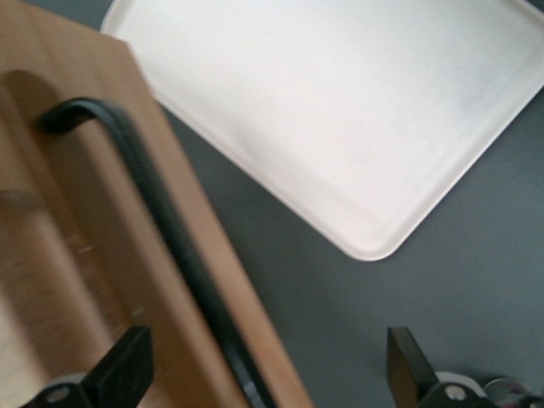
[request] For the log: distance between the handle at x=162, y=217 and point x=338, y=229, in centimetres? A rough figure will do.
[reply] 28
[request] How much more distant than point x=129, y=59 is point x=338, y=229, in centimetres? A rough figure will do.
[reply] 16
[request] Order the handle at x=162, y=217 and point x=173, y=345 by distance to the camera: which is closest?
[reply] handle at x=162, y=217
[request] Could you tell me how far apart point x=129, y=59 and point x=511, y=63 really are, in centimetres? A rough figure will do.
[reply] 31
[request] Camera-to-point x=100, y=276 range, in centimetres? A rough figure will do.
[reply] 16
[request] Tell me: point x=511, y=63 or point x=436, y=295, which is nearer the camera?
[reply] point x=511, y=63
